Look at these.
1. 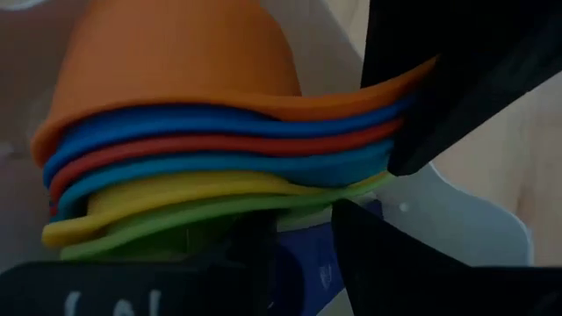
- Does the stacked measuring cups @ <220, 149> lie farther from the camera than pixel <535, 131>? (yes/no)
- no
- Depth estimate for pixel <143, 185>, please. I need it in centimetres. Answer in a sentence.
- The camera is 7.2 centimetres from pixel <143, 185>.
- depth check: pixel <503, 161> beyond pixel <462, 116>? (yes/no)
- yes
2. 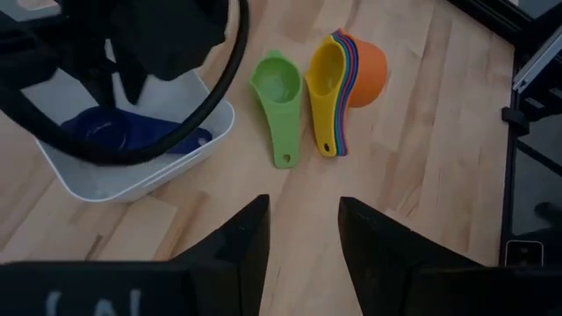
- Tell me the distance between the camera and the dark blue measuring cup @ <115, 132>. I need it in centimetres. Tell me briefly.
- Looks like 26.5 centimetres.
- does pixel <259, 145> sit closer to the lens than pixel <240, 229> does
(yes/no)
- no
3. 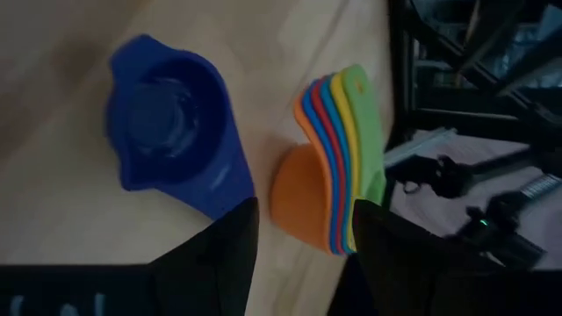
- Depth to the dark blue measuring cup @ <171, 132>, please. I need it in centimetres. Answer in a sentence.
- It's roughly 12.5 centimetres from the lens.
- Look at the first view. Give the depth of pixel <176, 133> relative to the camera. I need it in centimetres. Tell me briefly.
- 7.2 centimetres, roughly.
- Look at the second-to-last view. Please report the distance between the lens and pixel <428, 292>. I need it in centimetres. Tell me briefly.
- Estimated at 5.4 centimetres.
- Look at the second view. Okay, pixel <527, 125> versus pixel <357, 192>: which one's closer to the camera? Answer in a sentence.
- The nearer one is pixel <357, 192>.
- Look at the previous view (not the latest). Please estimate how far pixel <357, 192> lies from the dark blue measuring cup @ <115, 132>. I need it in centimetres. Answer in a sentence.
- I get 27.6 centimetres.
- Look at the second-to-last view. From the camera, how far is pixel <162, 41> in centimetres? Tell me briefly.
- 16.4 centimetres or so.
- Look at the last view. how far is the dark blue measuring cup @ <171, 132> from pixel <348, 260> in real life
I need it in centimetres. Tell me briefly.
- About 42.4 centimetres.
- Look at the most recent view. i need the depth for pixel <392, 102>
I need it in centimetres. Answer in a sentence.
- It's 51.1 centimetres away.
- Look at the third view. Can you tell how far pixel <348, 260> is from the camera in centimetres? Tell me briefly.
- Depth: 47.5 centimetres.
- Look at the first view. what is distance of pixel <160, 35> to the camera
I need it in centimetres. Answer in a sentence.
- Its depth is about 7.6 centimetres.
